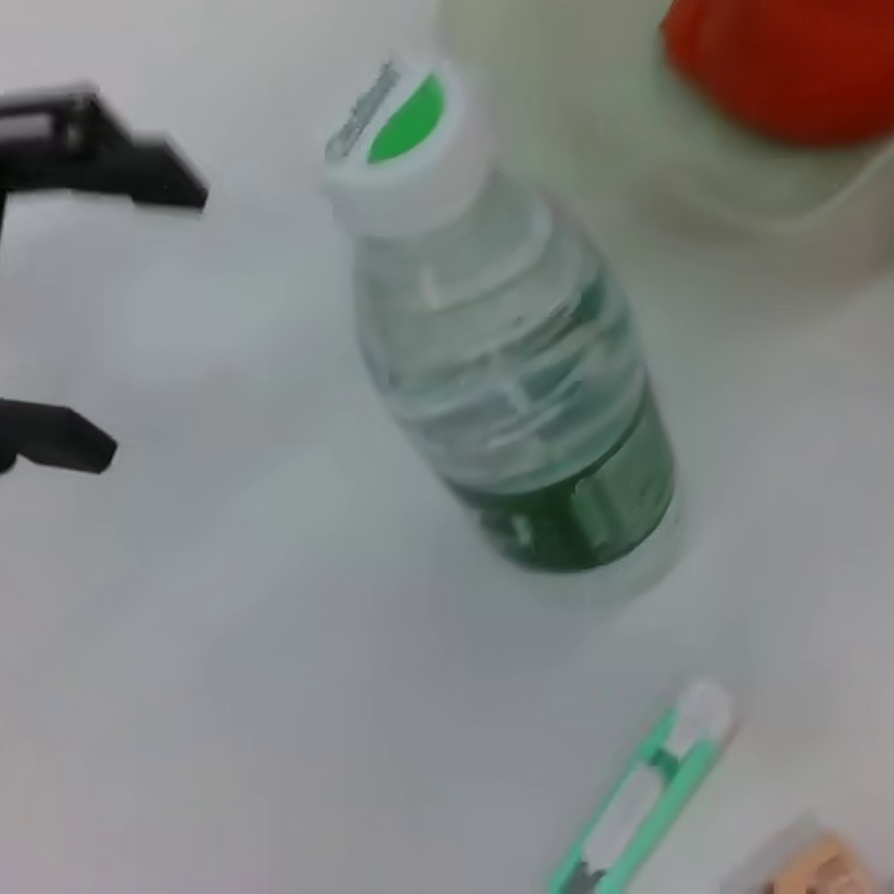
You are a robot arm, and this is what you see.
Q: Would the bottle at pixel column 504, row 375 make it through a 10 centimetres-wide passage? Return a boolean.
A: True
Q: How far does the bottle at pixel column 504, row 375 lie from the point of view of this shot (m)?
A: 0.244 metres
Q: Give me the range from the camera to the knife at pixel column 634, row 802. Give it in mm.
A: 308 millimetres
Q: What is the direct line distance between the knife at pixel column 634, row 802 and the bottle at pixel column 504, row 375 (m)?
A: 0.129 metres
